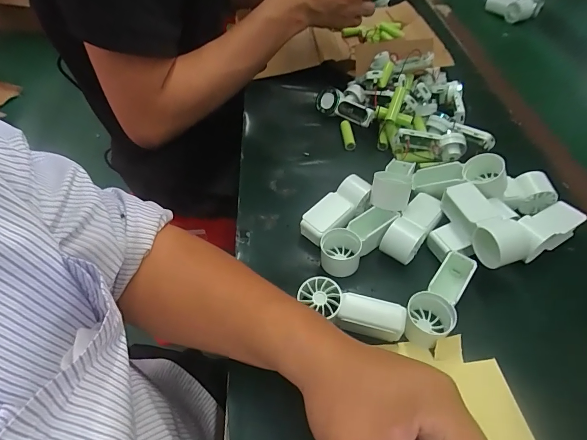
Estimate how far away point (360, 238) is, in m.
0.36
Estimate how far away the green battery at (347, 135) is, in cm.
51.0
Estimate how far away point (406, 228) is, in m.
0.37
